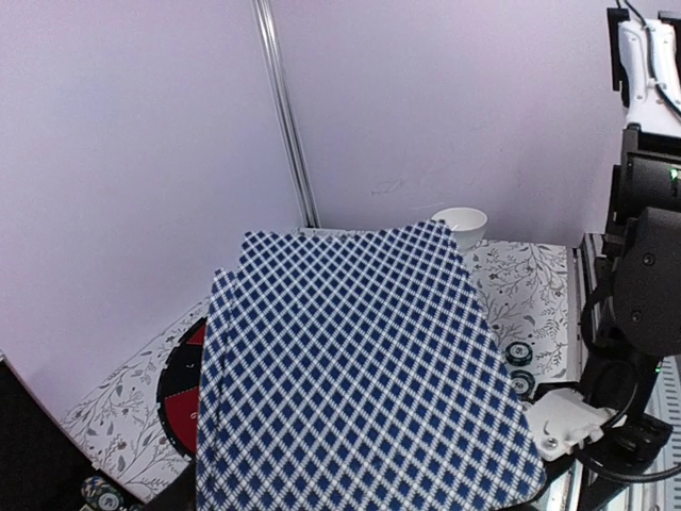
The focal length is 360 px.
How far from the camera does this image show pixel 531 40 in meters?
0.564

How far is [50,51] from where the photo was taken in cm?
40.7

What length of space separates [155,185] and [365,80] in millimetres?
520

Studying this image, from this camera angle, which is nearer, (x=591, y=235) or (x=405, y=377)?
(x=405, y=377)

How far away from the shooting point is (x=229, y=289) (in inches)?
3.57

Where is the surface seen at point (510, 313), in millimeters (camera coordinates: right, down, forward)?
(278, 101, 534)

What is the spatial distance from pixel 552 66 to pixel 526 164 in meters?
0.220

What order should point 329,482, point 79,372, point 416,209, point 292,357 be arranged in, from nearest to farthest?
point 329,482 → point 292,357 → point 79,372 → point 416,209

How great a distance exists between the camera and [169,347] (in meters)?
0.619

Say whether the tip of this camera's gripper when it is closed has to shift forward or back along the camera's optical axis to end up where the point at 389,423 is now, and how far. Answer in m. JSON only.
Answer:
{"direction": "back", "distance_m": 0.031}

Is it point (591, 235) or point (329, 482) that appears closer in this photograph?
point (329, 482)

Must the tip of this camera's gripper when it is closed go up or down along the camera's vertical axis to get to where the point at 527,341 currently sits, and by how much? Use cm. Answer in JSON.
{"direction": "down", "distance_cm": 8.1}

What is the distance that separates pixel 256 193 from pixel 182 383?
50.9 centimetres

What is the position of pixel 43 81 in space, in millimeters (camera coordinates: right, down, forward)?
(-479, -275, 411)

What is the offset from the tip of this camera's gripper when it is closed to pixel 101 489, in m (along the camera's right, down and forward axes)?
(-0.286, 0.237, 0.215)

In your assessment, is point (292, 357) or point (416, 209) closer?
point (292, 357)

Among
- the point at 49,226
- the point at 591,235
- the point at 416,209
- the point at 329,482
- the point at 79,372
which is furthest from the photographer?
the point at 416,209

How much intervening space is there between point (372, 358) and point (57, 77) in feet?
2.197

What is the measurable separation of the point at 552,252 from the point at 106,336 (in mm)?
885

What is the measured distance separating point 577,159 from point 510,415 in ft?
2.523

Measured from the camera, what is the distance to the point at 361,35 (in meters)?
0.731

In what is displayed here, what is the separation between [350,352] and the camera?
76 mm

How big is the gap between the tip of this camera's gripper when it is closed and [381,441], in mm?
39

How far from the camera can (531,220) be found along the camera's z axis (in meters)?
0.747

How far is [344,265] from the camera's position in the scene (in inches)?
3.88

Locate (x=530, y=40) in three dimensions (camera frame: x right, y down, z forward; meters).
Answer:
(0.381, -0.413, 0.565)

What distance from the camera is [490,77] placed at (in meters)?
0.646
